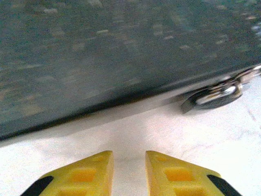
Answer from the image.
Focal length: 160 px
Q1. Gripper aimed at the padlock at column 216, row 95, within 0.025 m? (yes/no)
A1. No.

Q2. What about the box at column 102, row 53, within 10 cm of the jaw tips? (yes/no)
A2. Yes.

